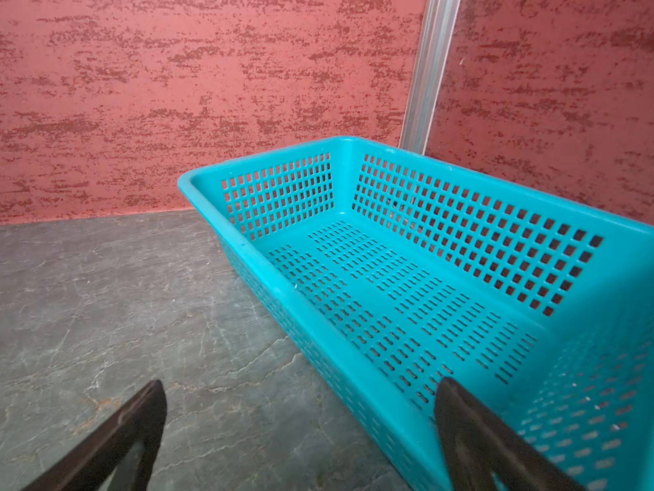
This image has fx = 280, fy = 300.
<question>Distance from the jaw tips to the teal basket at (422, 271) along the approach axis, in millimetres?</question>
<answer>Looks like 203 mm.</answer>
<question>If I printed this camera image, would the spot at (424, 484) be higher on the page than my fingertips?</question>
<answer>No.</answer>
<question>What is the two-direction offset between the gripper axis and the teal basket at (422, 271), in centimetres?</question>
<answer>It's 14.8 cm right and 8.6 cm down in the gripper's frame.</answer>
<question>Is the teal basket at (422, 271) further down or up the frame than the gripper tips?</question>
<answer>In the frame, the teal basket at (422, 271) appears further up.</answer>
